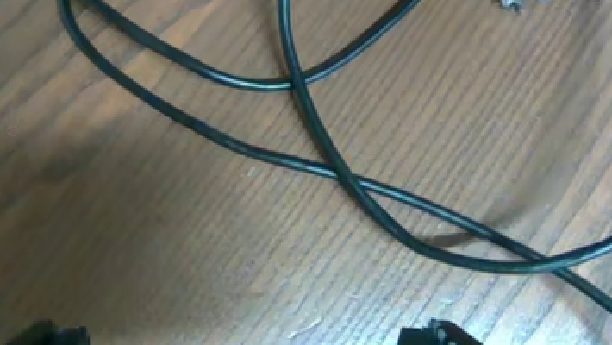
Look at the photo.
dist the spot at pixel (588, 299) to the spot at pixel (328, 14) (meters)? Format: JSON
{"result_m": 0.15}
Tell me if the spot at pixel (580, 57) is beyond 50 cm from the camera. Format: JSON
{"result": false}
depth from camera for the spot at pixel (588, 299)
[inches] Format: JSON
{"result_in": 9}
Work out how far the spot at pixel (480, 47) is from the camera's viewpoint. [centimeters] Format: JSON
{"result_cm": 24}
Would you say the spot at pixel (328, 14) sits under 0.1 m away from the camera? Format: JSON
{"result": false}
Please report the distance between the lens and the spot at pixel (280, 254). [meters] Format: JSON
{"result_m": 0.21}
